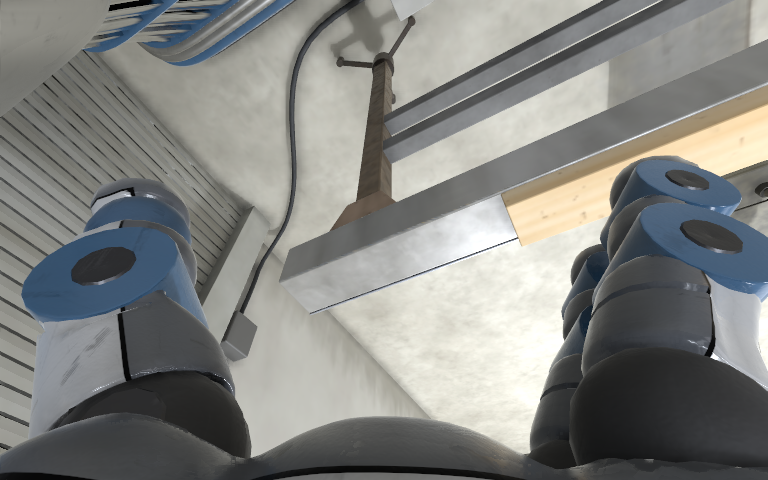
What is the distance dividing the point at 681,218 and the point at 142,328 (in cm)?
10.0

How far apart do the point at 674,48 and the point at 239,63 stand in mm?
1252

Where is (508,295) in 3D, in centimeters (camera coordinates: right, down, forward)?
(57.2, 25.5, 170.6)

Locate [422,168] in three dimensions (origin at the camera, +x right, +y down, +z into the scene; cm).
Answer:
(13.5, -25.1, 130.4)

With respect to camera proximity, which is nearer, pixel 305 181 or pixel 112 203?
pixel 112 203

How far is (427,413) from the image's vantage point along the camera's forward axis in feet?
7.955

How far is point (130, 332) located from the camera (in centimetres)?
6.1

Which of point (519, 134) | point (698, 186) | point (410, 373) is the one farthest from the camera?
point (410, 373)

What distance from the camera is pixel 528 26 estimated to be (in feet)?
3.360

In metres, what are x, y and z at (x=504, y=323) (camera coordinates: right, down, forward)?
(0.595, 0.413, 1.833)

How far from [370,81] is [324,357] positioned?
113.3 centimetres

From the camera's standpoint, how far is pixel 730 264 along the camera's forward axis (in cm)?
6.2

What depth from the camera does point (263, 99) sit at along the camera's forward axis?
116.2 centimetres

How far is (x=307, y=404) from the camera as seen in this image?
1.408m

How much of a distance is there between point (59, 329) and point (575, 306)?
11.5cm

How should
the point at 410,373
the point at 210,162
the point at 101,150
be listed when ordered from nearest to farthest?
1. the point at 101,150
2. the point at 210,162
3. the point at 410,373

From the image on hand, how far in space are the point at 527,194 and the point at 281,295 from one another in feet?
4.393

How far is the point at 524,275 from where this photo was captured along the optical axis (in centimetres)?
162.4

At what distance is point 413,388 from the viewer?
223.2 centimetres

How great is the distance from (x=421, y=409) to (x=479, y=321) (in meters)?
0.908

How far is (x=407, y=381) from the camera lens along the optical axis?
2.184 meters

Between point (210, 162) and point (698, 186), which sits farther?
point (210, 162)
